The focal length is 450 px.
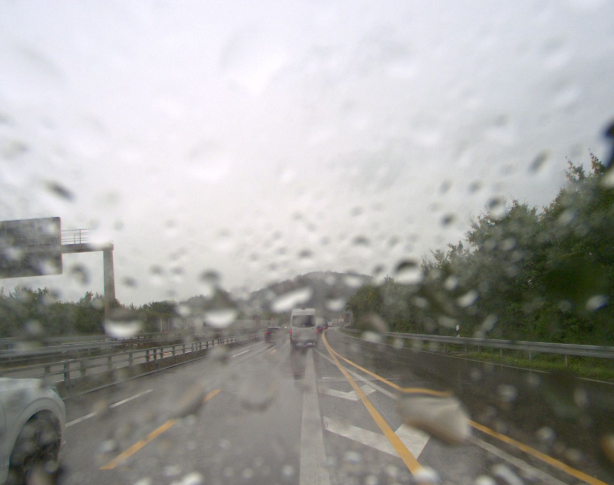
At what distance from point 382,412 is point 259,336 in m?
37.9

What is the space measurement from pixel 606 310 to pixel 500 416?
13137 mm

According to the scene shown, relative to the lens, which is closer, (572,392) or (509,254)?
(572,392)

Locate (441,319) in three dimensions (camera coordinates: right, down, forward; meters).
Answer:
(10.06, 5.76, 33.60)

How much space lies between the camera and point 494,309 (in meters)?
25.3

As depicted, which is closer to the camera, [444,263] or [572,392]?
[572,392]

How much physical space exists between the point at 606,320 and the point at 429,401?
1285cm

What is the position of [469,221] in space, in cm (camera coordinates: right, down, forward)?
(903, -100, 2591)

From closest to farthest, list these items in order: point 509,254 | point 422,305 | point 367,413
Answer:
point 367,413 → point 509,254 → point 422,305

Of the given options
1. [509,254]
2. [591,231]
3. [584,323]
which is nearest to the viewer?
[591,231]

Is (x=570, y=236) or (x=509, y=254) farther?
(x=509, y=254)

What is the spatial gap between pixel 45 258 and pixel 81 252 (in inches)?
126

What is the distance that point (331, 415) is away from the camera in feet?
23.7

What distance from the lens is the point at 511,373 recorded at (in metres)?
22.3

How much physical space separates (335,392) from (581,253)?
1260cm

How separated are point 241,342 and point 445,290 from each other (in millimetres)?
15636

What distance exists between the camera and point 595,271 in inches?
668

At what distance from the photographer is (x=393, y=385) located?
1065cm

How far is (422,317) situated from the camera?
38.6 m

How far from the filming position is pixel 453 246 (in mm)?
34843

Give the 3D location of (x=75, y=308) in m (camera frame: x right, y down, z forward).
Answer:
(-38.49, 10.92, 74.63)

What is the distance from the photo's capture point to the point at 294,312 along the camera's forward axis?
98.0ft

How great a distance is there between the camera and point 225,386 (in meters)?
11.4
